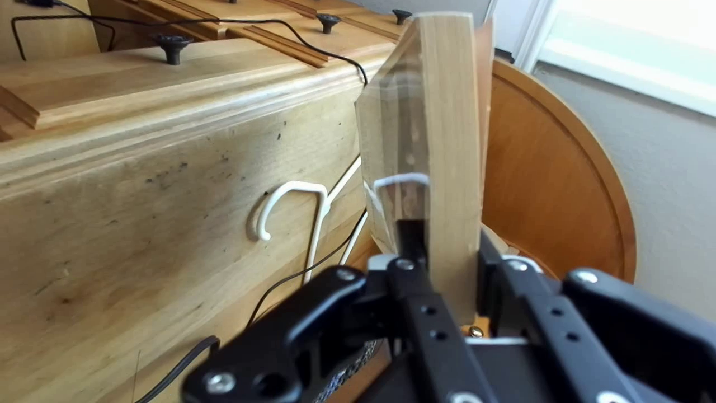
The depth of point (224, 195) is two hundred ninety-six millimetres.
The depth of point (402, 221) is one hundred sixty-two millimetres.
The depth of point (605, 48) is six hundred fourteen millimetres.
The depth of point (654, 193) is six hundred forty-five millimetres.
The depth of point (316, 134) is three hundred sixty-four millimetres.
The depth of point (507, 294) is one hundred thirteen millimetres.
The actual distance between point (507, 294) and point (654, 193) is close to six hundred seventy-nine millimetres.
The distance between the lens and point (563, 330) is ninety millimetres.
